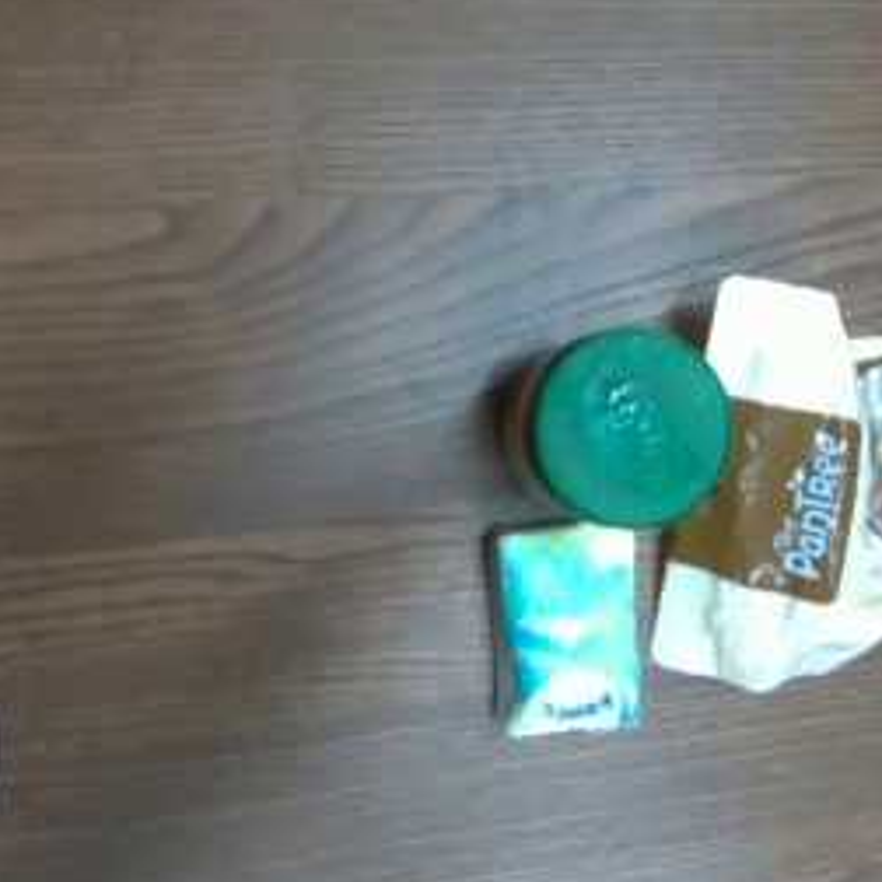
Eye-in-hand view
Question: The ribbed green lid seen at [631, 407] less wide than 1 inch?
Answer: no

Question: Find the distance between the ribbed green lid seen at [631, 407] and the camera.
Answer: 14.5 inches

